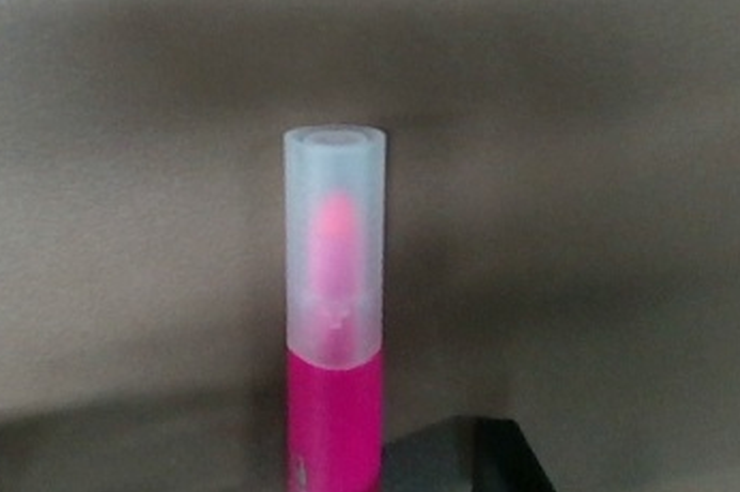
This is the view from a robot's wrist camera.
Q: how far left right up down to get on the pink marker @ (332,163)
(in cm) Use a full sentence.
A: Aiming the tool tip at the pink marker @ (332,163) without moving forward requires 1.7 cm right and 6.0 cm up.
